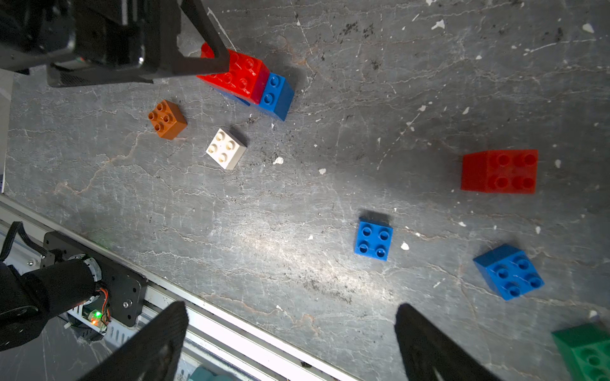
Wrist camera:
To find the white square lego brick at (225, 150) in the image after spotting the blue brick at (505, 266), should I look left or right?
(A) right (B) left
B

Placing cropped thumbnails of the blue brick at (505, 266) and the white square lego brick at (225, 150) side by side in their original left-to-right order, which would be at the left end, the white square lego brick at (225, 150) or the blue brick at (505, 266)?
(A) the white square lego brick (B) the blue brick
A

